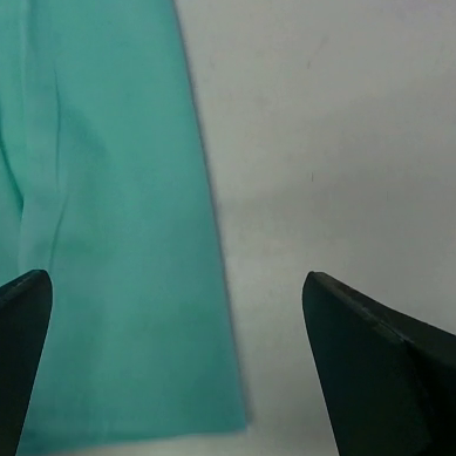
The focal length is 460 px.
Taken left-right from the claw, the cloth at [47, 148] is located 8.2 centimeters left.
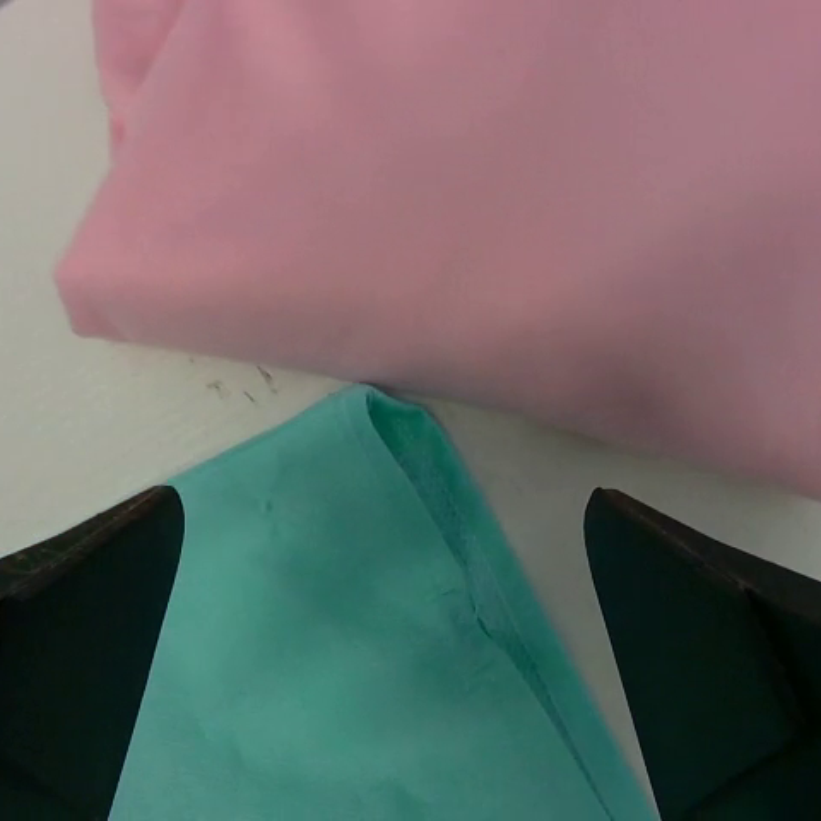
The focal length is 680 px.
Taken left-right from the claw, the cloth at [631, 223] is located 6.9 centimeters right.
